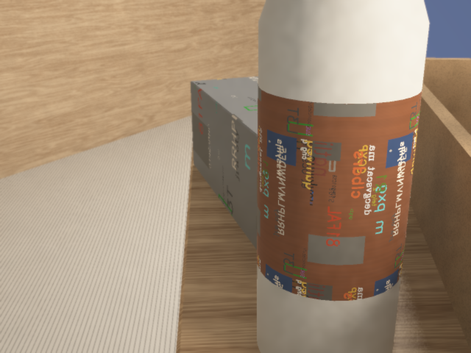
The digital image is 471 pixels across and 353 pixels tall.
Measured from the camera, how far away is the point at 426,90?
0.383 meters

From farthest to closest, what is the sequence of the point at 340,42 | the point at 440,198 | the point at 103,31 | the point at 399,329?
the point at 103,31, the point at 440,198, the point at 399,329, the point at 340,42

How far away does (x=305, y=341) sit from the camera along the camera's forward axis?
21.8cm

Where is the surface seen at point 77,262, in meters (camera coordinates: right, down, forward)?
(-0.556, 0.302, 1.971)

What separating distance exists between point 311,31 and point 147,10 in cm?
330.9

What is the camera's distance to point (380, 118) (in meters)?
0.185

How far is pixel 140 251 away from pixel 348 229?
1897 mm

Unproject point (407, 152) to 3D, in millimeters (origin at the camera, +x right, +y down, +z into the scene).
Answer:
(61, -8, 198)

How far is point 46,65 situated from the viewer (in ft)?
9.255

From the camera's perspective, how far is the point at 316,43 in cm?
17.7

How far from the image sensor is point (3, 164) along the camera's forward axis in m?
2.736

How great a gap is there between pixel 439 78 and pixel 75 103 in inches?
107.71

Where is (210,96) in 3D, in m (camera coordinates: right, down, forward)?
(-0.018, -0.056, 0.391)

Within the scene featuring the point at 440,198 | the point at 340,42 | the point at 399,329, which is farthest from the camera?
the point at 440,198

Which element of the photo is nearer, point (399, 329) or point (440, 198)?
point (399, 329)

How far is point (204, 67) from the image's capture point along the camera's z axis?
3.847 metres

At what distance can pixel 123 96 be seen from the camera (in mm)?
3287

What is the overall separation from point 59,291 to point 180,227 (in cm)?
57.2

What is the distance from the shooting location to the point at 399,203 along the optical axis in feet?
0.668

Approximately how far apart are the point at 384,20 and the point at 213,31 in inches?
149.48

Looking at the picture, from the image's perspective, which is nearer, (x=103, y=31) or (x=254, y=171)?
(x=254, y=171)

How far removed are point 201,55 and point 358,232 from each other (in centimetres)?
369.7
